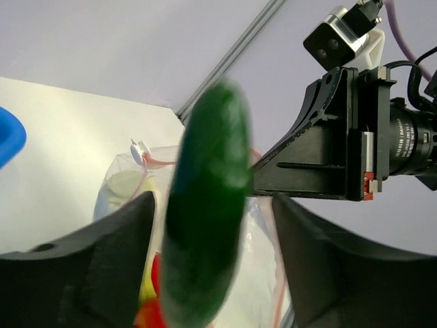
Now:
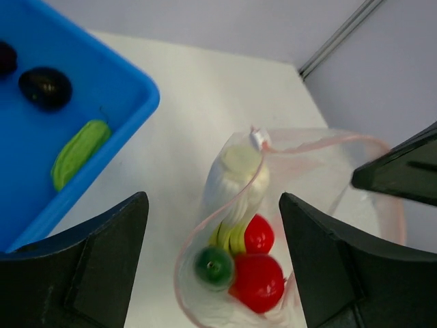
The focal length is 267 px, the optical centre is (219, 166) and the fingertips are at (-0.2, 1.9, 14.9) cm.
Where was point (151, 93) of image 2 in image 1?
[14, 130]
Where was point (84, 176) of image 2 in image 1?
out of view
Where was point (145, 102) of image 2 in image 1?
[5, 139]
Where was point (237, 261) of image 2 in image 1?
[144, 305]
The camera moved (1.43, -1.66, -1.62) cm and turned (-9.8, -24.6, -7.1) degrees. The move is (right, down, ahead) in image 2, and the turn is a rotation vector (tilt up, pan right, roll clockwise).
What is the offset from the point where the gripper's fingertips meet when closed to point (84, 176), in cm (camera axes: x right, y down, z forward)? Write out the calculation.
Match in image 1: out of view, so can't triangulate
Depth ≈ 27.0 cm
Right of the camera = (x - centre x) × depth / focal length = (84 - 219) × 27.0 / 267 = -13.7 cm
Down from the camera = (y - centre y) × depth / focal length = (176 - 166) × 27.0 / 267 = 1.0 cm
Offset = (right, down, depth) - fingertips = (-13.7, 1.0, 27.0) - (-0.2, 1.9, 14.9) = (-13.5, -0.9, 12.1) cm
Between the fingers? no
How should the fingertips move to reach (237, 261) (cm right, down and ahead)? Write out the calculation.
Match in image 1: (144, 305)
Lens distortion: too large to triangulate
Depth ≈ 34.4 cm
Right of the camera = (x - centre x) × depth / focal length = (237 - 219) × 34.4 / 267 = 2.3 cm
Down from the camera = (y - centre y) × depth / focal length = (261 - 166) × 34.4 / 267 = 12.2 cm
Offset = (right, down, depth) - fingertips = (2.3, 12.2, 34.4) - (-0.2, 1.9, 14.9) = (2.5, 10.3, 19.5) cm
Between the fingers? no
